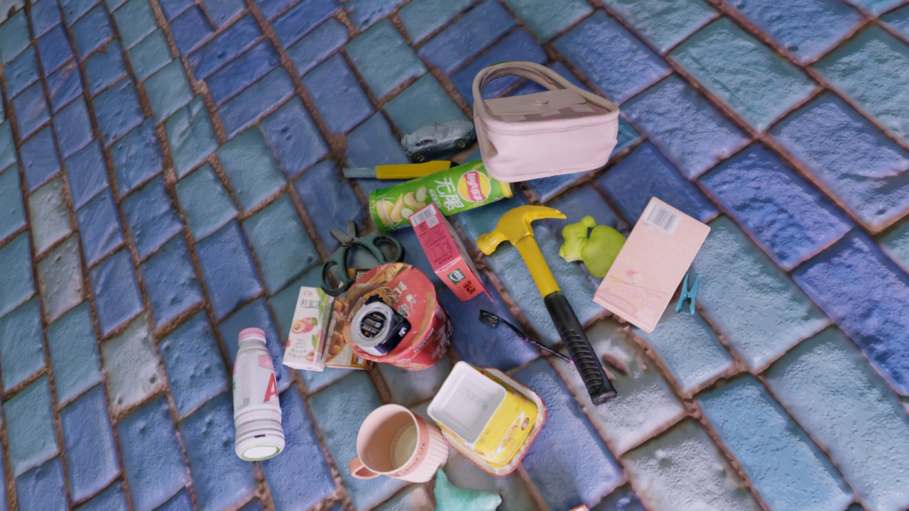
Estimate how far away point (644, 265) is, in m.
0.818
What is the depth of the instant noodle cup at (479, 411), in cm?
79.4
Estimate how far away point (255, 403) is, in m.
0.932
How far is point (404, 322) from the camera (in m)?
0.841
